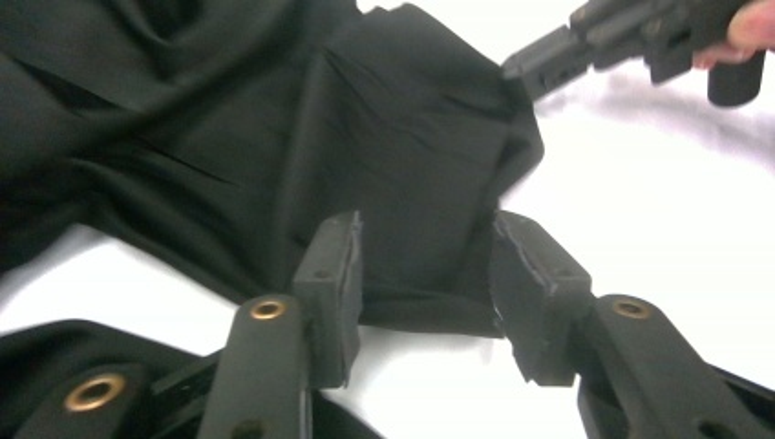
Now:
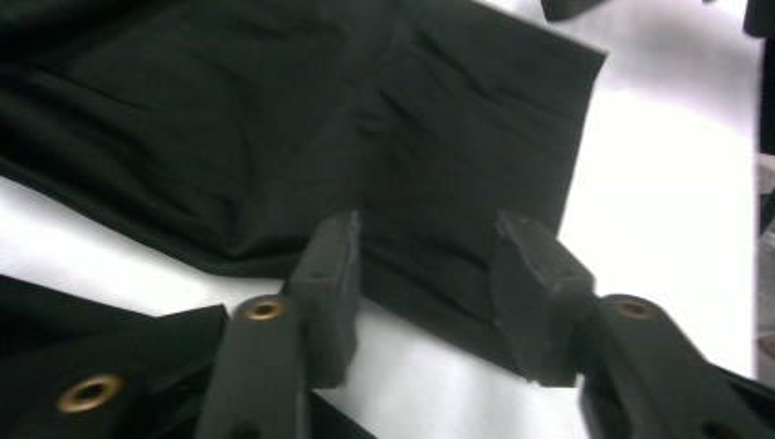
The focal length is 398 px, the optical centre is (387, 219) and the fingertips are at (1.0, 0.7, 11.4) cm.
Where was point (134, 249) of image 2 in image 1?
[202, 293]
